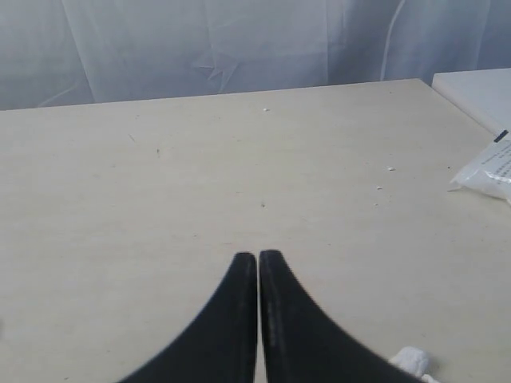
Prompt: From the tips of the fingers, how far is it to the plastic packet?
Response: 368 millimetres

